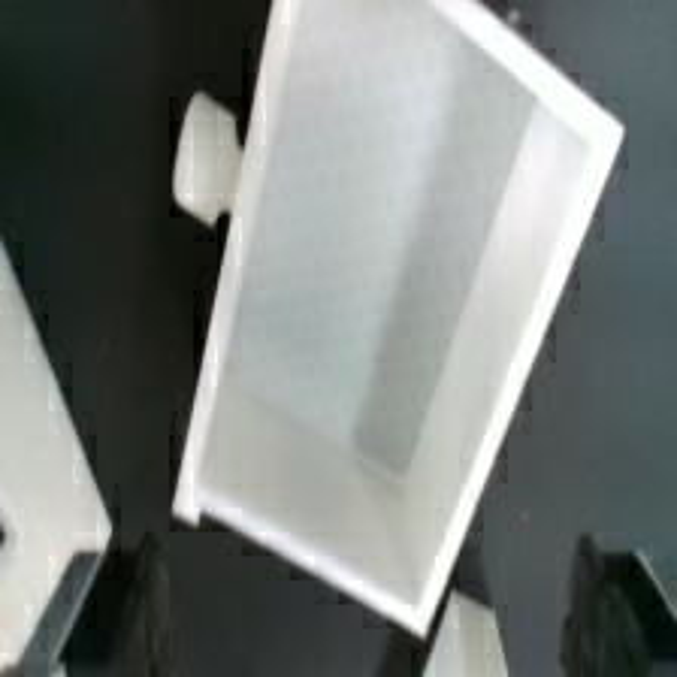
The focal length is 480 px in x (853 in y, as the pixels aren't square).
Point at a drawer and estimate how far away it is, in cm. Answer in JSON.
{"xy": [409, 288], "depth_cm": 17.4}
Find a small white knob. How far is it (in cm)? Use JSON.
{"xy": [204, 158], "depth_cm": 14.1}
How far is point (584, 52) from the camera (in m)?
0.153
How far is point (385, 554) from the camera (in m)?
0.165
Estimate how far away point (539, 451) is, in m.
0.193
